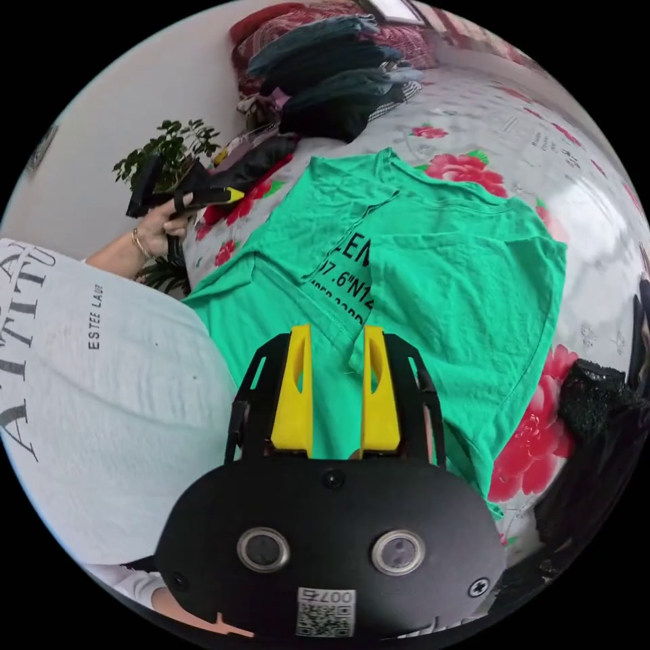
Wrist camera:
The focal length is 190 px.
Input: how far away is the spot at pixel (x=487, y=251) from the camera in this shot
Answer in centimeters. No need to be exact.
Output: 16 cm
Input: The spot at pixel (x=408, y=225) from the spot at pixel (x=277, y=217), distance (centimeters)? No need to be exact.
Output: 24 cm
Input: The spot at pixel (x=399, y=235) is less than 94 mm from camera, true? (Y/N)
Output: N
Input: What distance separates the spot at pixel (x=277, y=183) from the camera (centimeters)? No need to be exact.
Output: 38 cm
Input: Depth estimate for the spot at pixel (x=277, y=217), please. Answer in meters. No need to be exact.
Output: 0.32 m
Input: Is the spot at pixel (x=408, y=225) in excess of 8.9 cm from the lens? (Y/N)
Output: Y
